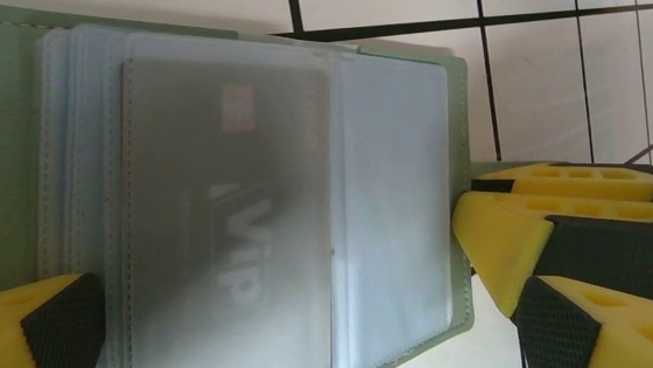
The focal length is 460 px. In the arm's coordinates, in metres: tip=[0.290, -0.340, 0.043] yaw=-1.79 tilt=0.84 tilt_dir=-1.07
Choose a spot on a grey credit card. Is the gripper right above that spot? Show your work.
Grey credit card: at (225, 231)
Where the gripper would land: (244, 272)
Error right in the image ≈ -0.006 m
Error up in the image ≈ 0.011 m
Image right, in the arm's axes = (cos(yaw), sin(yaw)) = (cos(-1.79), sin(-1.79)) = (-0.217, -0.976)
Image up, in the arm's axes = (-sin(yaw), cos(yaw)) = (0.976, -0.217)
Move = error right * image right + error up * image up = -0.006 * (-0.217, -0.976) + 0.011 * (0.976, -0.217) = (0.012, 0.003) m
Goal = tip + move = (0.290, -0.340) + (0.012, 0.003) = (0.302, -0.337) m
Length of the move = sqrt(0.012^2 + 0.003^2) = 0.012 m
Lined up (within 0.02 m)? 0.012 < 0.02, so yes
